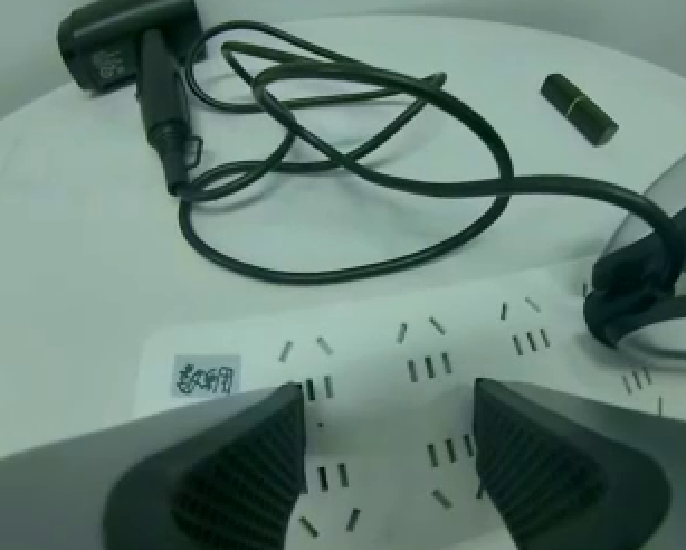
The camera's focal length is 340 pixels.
Would you say the point at column 675, row 157 or the power strip at column 394, row 349 is farther from the camera?
The point at column 675, row 157

Relative to the camera, is the point at column 164, row 164 nearer than the point at column 173, row 52? True or false?
True

Depth-wise, the point at column 523, row 146 or the point at column 539, row 27: which comes first?
The point at column 523, row 146

Is the point at column 157, row 188 nearer the camera than the point at column 79, row 296 is? True or false?
False

How far would I have to move to get from the point at column 675, row 157 to the power strip at column 394, row 349 in a straight line?
~0.305 m

